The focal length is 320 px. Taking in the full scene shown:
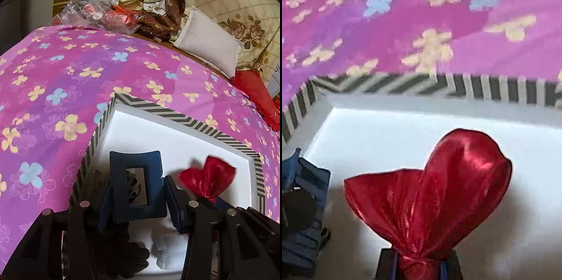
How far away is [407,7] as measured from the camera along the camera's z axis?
14.05 inches

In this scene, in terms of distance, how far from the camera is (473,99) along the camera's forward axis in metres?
0.197

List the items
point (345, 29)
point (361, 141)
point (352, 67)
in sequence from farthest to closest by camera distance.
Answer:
point (345, 29)
point (352, 67)
point (361, 141)

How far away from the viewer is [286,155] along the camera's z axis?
0.732ft

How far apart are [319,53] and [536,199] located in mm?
292

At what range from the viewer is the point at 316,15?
1.446ft

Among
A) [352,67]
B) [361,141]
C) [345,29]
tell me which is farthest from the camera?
[345,29]

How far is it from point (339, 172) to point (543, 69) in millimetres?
169

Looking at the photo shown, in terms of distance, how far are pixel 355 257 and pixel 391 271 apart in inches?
3.16

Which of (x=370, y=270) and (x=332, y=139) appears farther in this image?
(x=332, y=139)

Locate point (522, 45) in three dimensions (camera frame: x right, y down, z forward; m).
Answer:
(0.081, -0.077, 0.238)

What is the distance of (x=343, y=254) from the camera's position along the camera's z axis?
174mm

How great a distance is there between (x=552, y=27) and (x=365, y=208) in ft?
0.702

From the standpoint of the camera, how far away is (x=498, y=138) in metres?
0.194

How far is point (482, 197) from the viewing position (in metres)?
0.111

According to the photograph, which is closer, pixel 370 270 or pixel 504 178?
pixel 504 178

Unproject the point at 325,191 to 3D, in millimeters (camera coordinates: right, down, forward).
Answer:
(-56, 29, 175)

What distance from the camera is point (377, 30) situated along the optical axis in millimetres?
340

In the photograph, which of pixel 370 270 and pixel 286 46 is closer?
pixel 370 270

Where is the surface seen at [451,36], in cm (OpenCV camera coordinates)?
(2.8, -10.0, 29.0)

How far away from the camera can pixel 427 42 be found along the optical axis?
11.53 inches

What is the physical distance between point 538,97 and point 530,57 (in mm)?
71

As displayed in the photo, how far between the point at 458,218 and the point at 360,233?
3.55 inches
